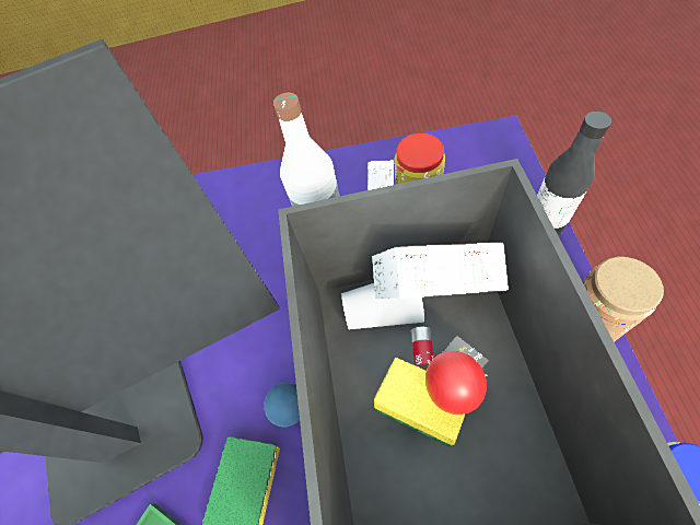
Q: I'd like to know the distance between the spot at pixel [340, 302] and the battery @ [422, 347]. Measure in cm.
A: 18.6
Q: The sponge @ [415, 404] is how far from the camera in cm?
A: 48.6
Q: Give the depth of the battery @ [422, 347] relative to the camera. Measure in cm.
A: 52.9
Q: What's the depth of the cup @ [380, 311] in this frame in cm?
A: 58.8
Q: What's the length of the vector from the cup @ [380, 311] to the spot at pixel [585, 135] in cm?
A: 34.8
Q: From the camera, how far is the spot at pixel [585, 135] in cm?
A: 51.2
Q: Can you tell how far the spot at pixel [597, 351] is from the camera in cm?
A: 39.4
